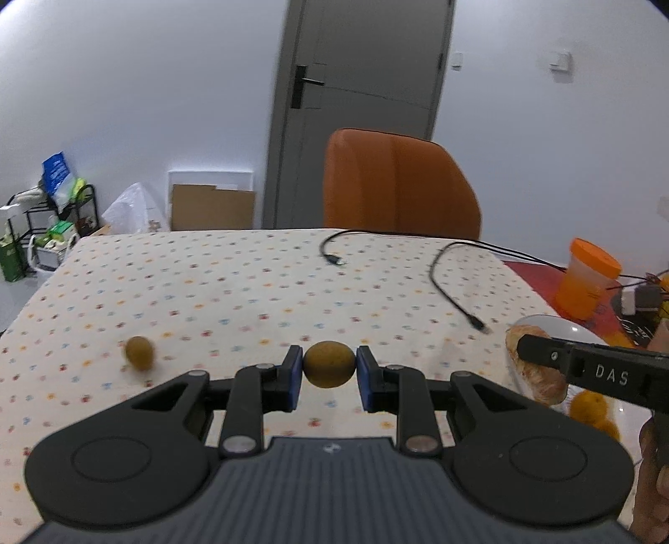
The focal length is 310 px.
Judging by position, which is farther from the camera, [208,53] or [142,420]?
[208,53]

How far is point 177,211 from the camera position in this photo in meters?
1.451

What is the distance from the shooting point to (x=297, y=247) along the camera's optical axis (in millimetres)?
419

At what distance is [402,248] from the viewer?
0.468 meters

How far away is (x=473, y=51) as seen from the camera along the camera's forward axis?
1.104 meters

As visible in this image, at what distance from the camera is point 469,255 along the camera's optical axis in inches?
19.34

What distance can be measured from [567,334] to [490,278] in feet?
0.557

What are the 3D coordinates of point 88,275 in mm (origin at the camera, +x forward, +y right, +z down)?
(292, -292, -4)

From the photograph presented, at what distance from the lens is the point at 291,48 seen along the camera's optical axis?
119.5 cm

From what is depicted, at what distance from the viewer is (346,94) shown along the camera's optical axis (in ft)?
4.526

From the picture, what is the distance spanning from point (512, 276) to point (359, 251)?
26.1cm

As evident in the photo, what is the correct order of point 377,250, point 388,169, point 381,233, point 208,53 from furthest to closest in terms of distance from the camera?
1. point 208,53
2. point 388,169
3. point 381,233
4. point 377,250

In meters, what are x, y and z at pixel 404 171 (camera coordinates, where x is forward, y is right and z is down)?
(0.663, 0.166, -0.243)

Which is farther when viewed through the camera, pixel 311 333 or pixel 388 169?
pixel 388 169

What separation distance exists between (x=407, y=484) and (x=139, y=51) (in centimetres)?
179.6

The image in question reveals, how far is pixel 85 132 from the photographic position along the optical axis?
3.717 ft

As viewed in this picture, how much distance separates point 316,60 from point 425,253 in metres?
1.320

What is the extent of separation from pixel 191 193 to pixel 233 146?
32.1 cm

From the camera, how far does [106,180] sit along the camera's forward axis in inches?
51.36

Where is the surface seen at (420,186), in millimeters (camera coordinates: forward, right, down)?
(684, 209, -215)

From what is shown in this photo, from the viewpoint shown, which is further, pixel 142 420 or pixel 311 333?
pixel 311 333

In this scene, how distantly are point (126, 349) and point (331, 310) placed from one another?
0.645ft

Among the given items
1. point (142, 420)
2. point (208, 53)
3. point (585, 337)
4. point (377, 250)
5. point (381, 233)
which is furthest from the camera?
point (208, 53)
